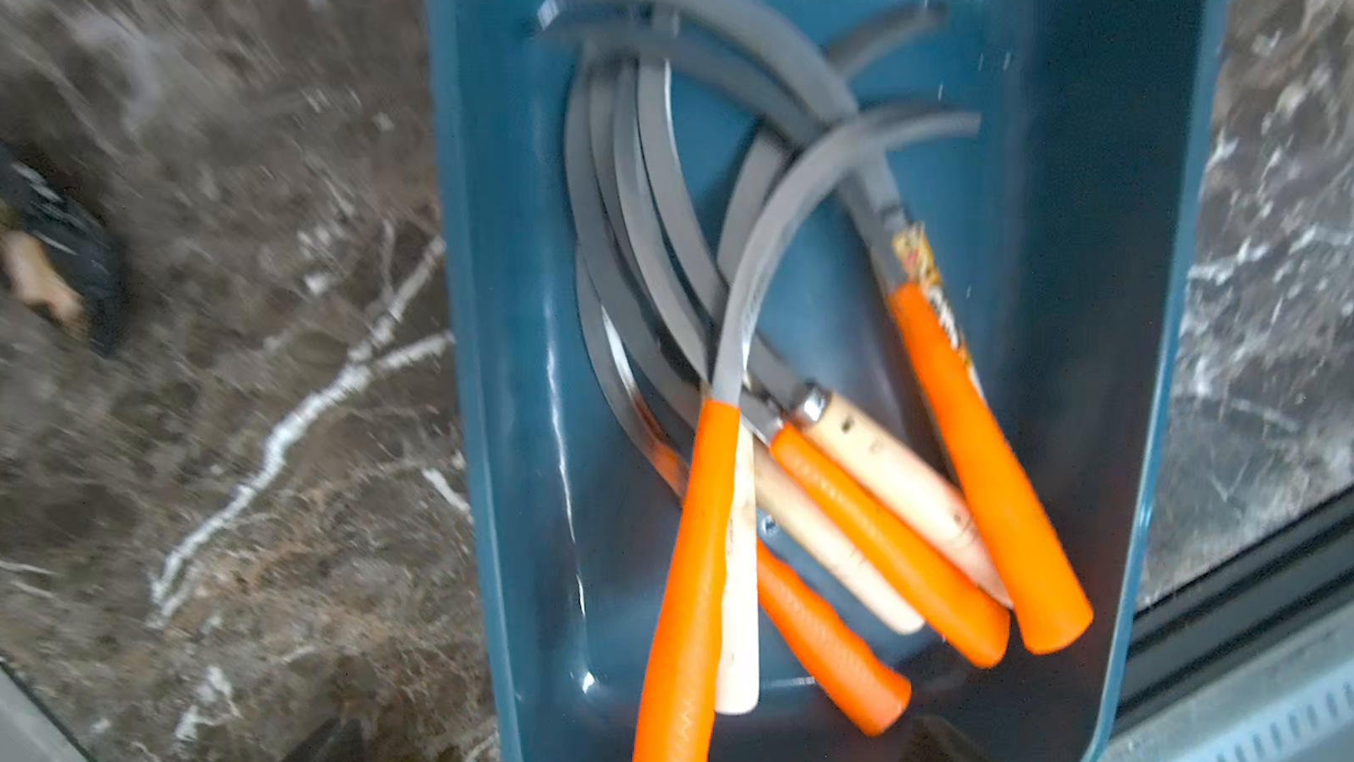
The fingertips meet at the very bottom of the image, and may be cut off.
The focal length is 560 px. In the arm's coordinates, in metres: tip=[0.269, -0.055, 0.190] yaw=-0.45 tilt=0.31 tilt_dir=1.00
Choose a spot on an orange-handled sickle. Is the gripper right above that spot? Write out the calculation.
Orange-handled sickle: at (1054, 611)
Going straight down, the gripper lands at: (621, 479)
Gap right in the image ≈ 0.162 m
Gap up in the image ≈ -0.035 m
Image right, in the arm's axes = (cos(yaw), sin(yaw)) = (cos(-0.45), sin(-0.45)) = (0.900, -0.435)
Image up, in the arm's axes = (-sin(yaw), cos(yaw)) = (0.435, 0.900)
Move = gap right * image right + gap up * image up = 0.162 * (0.900, -0.435) + (-0.035) * (0.435, 0.900) = (0.131, -0.102) m
Target = tip + move = (0.269, -0.055) + (0.131, -0.102) = (0.400, -0.157) m
Distance to move = sqrt(0.131^2 + (-0.102)^2) = 0.166 m
Lined up (within 0.02 m)? 0.166 >= 0.02, so no
